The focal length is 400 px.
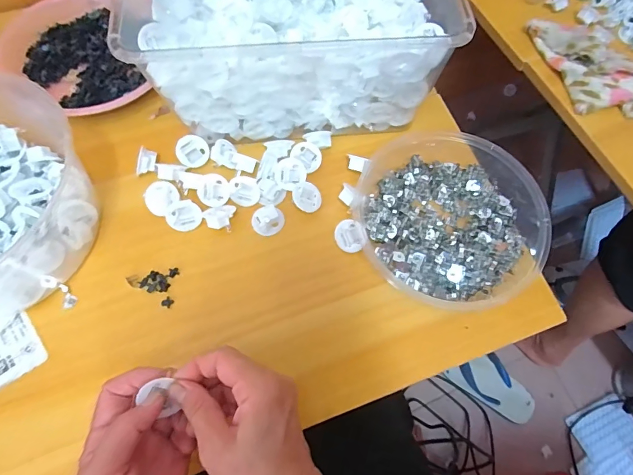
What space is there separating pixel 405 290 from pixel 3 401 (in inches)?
14.12

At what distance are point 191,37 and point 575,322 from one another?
72.3 centimetres

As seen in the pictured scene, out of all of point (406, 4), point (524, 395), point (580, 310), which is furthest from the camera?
point (524, 395)

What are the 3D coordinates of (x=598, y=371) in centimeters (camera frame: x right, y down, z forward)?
(59.9, 28.4, 80.1)

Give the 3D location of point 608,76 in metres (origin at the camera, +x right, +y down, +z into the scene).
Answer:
(0.355, -0.196, 0.456)

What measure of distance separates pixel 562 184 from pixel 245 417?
3.403ft

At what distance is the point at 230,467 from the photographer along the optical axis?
246 millimetres

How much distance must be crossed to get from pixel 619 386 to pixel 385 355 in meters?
0.734

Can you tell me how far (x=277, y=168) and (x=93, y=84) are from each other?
0.247m

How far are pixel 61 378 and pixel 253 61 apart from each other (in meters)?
0.326

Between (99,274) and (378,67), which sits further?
(99,274)

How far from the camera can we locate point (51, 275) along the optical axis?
1.309ft

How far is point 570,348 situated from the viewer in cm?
71.5

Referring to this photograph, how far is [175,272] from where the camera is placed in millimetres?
402

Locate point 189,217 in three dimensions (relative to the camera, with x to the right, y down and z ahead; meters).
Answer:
(-0.126, -0.021, 0.415)

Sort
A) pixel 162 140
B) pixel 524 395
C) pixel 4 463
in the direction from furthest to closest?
pixel 524 395 → pixel 162 140 → pixel 4 463

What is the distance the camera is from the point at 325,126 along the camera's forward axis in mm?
450

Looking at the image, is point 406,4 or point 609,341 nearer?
point 406,4

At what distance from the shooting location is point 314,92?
0.397 metres

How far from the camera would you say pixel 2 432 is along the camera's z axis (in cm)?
35.4

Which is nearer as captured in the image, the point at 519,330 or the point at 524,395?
the point at 519,330

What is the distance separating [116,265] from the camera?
406mm

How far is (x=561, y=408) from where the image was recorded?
0.782 metres
